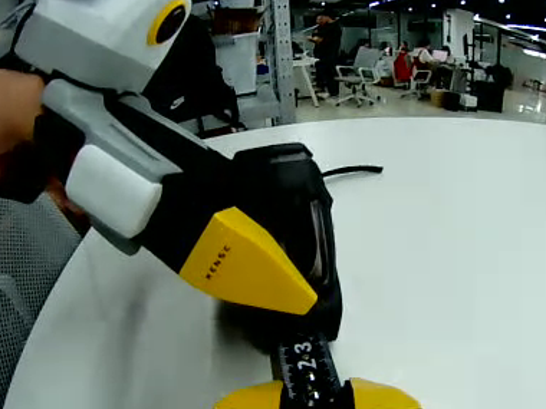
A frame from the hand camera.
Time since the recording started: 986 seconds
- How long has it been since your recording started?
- It has been 986 seconds since the recording started.
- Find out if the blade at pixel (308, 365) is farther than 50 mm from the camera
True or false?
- True
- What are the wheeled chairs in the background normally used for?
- Sitting at a desk
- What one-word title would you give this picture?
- Measuring
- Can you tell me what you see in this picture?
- A black, white and yellow gripper is holding a black tape measure over a white table, with an office in the background.
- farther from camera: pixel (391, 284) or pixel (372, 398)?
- Pixel (391, 284)
